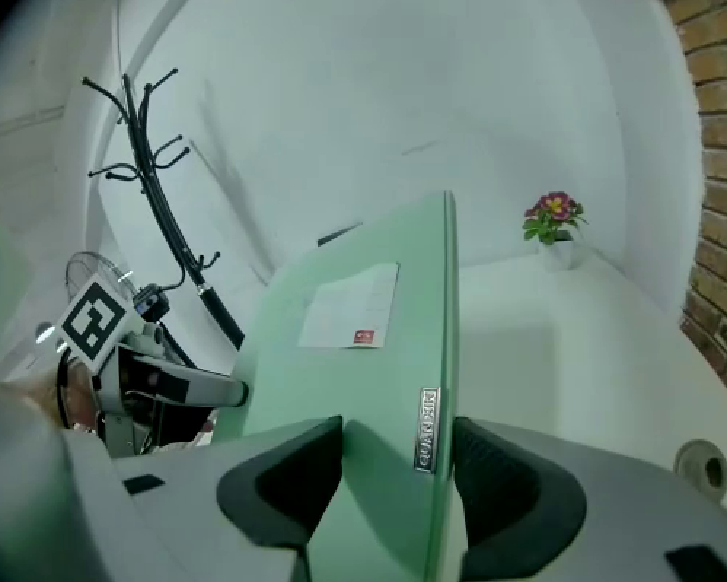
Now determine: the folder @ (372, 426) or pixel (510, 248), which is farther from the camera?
pixel (510, 248)

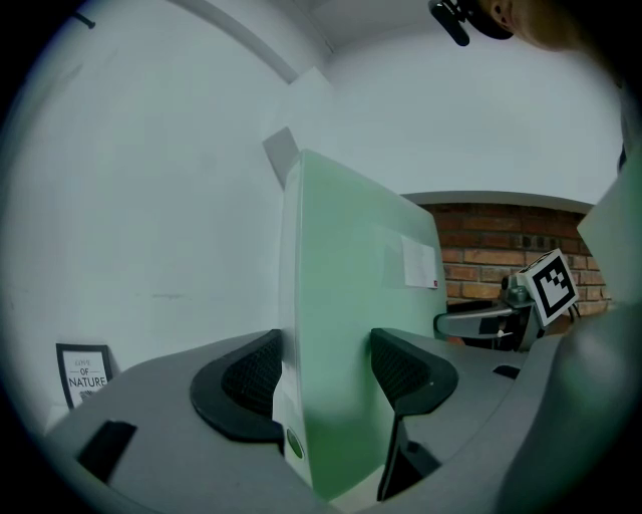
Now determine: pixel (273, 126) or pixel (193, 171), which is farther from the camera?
pixel (273, 126)

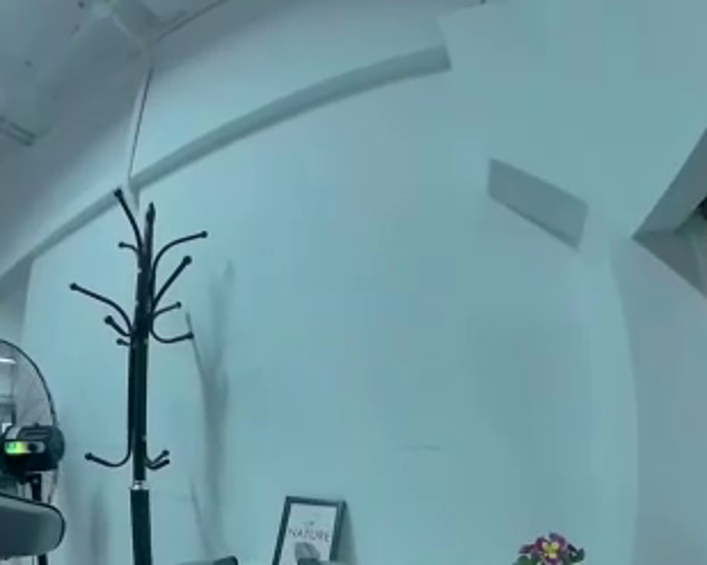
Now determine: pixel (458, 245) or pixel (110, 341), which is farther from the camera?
pixel (110, 341)

